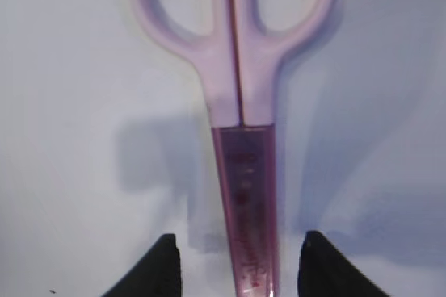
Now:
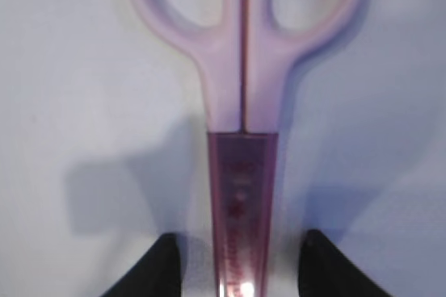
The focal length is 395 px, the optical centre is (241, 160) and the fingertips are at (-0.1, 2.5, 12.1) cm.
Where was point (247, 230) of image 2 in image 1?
[254, 215]
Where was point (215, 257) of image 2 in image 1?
[229, 239]
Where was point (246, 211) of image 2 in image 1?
[251, 198]
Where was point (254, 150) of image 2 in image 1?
[254, 141]
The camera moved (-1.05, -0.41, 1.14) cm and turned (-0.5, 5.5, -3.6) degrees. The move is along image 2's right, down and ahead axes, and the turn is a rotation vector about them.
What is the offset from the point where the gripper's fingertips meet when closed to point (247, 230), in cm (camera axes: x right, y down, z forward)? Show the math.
In image 1: (254, 215)
Lens distortion: small
Without the rotation = (254, 215) rotated by (0.5, -5.5, 3.6) degrees = (213, 211)
Disparity in x = 213 - 247 = -34 px
Pixels from centre = 213 - 241 = -28 px
Depth = (focal length × move right - pixels from centre × move ahead) / disparity = (395 × (-1.05) - (-28) × 1.14) / (-34) = (-414.75 - (-31.92)) / (-34) = -382.83 / (-34) = 11.3 cm
Right of the camera = (x - centre x) × depth / focal length = (247 - 241) × 11.3 / 395 = 0.2 cm
Down from the camera = (y - centre y) × depth / focal length = (230 - 160) × 11.3 / 395 = 2.0 cm
From the fingertips = (right, down, depth) - fingertips = (0.2, 2.0, 11.3) - (-0.1, 2.5, 12.1) = (0.3, -0.5, -0.8) cm
Between the fingers? yes
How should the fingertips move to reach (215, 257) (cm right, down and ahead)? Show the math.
In image 1: (229, 239)
Lens distortion: small
Without the rotation = (229, 239) rotated by (0.5, -5.5, 3.6) degrees = (186, 234)
Disparity in x = 186 - 215 = -29 px
Pixels from centre = 186 - 241 = -55 px
Depth = (focal length × move right - pixels from centre × move ahead) / disparity = (395 × (-1.05) - (-55) × 1.14) / (-29) = (-414.75 - (-62.7)) / (-29) = -352.05 / (-29) = 12.1 cm
Right of the camera = (x - centre x) × depth / focal length = (215 - 241) × 12.1 / 395 = -0.8 cm
Down from the camera = (y - centre y) × depth / focal length = (257 - 160) × 12.1 / 395 = 3.0 cm
From the fingertips = (right, down, depth) - fingertips = (-0.8, 3.0, 12.1) - (-0.1, 2.5, 12.1) = (-0.7, 0.5, 0.0) cm
Between the fingers? yes
